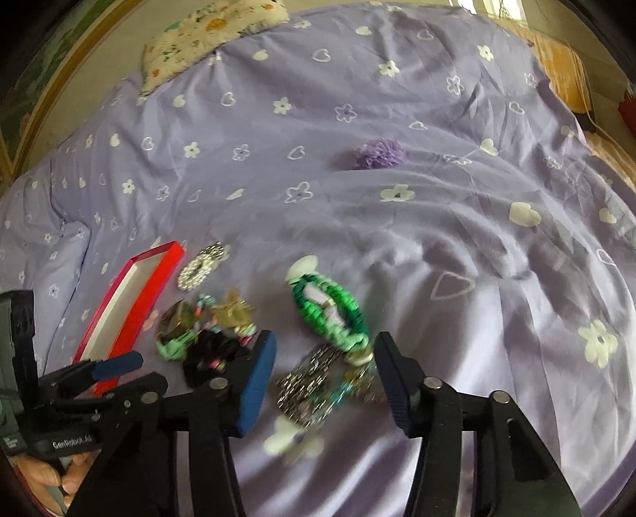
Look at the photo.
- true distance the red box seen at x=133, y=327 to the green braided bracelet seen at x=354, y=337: 0.313 m
